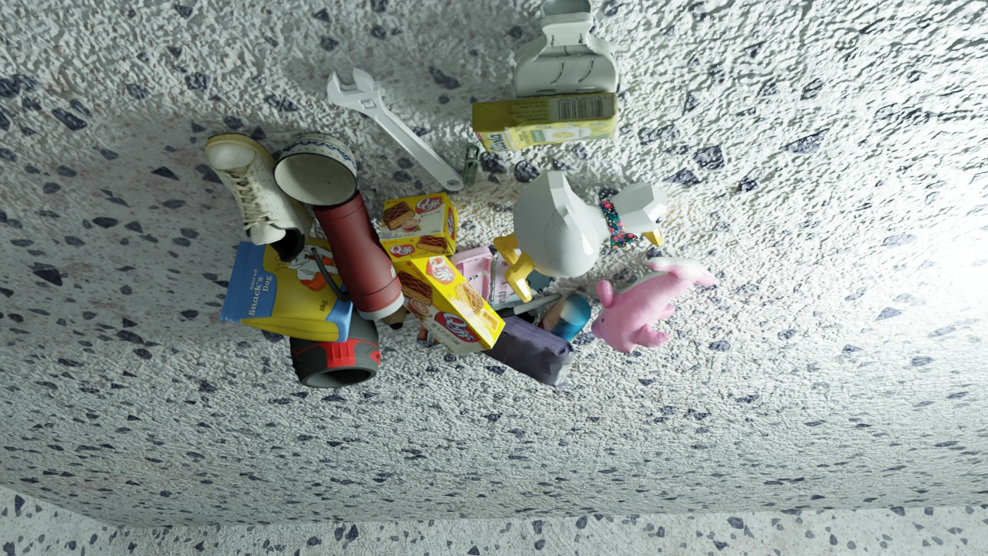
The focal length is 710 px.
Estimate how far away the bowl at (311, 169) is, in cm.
100.5
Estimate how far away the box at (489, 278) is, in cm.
129.3
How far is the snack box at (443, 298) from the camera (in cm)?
122.5
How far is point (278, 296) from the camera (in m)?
1.148
